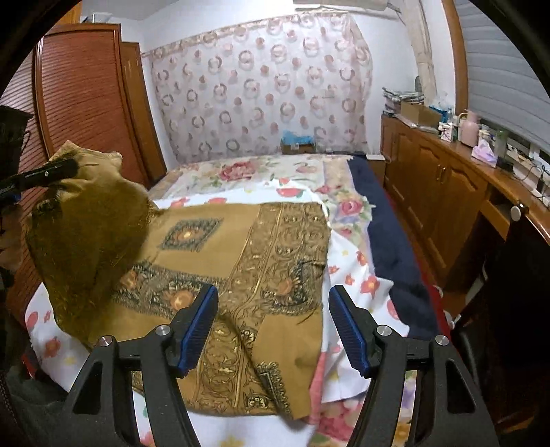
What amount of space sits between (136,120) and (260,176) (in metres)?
1.05

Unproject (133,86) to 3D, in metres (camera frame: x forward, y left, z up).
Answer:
(1.327, 1.359, 1.417)

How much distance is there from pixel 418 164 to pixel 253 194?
137.6 centimetres

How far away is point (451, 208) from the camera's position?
876 millimetres

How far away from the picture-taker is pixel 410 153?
1.29 meters

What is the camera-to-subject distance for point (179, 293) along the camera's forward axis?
233mm

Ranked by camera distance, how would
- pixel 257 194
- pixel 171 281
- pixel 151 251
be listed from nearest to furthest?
pixel 171 281, pixel 151 251, pixel 257 194

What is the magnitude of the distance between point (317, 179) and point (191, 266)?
36.34 inches

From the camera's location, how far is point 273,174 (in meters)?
1.18

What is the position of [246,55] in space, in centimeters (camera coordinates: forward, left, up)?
(147.6, 27.3, 169.6)

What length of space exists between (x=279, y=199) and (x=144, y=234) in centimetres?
25.1

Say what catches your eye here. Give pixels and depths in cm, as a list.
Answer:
- lifted brown cloth (240,247): 28.1 cm

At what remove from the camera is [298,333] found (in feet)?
0.56

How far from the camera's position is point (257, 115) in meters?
1.86

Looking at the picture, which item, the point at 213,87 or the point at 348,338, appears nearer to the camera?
the point at 348,338

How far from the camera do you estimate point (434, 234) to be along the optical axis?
108.8 centimetres

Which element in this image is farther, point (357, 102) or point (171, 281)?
point (357, 102)

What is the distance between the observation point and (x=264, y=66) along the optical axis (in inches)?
60.83
